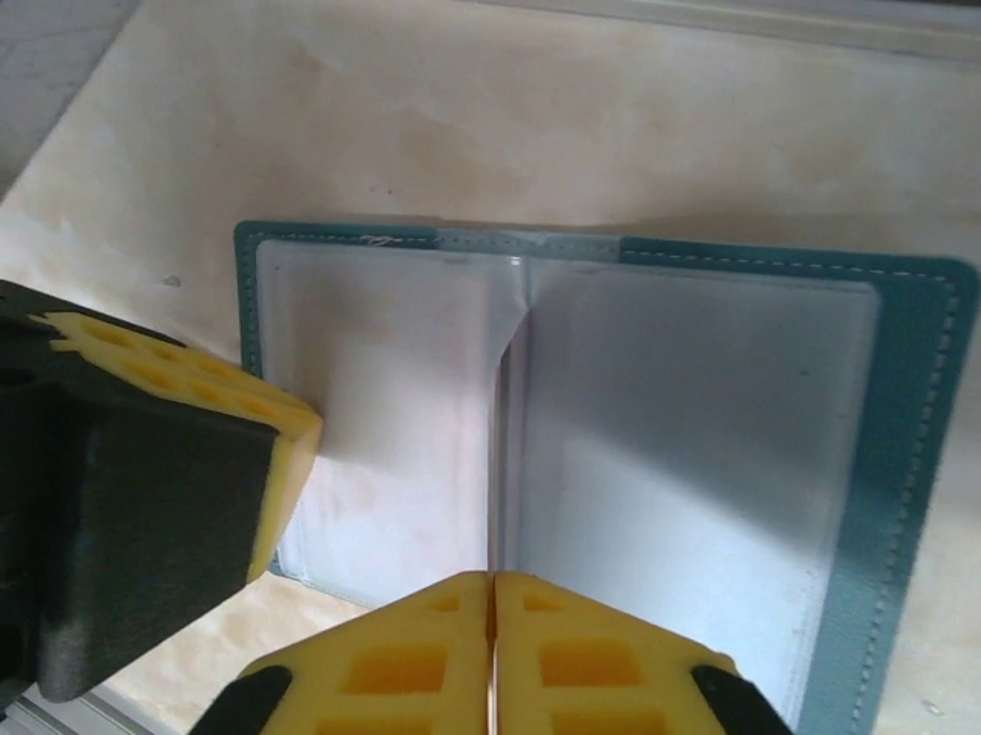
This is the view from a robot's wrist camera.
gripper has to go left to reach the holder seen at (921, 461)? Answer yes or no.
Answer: no
